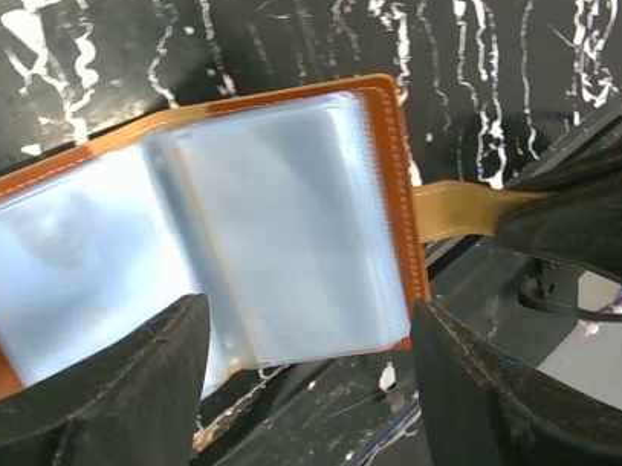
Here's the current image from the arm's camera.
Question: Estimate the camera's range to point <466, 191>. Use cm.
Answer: 19.3

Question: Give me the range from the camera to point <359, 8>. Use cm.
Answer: 23.5

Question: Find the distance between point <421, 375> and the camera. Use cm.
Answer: 13.4

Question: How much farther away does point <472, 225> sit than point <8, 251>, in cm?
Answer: 3.4

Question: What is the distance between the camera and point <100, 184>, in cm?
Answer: 17.3

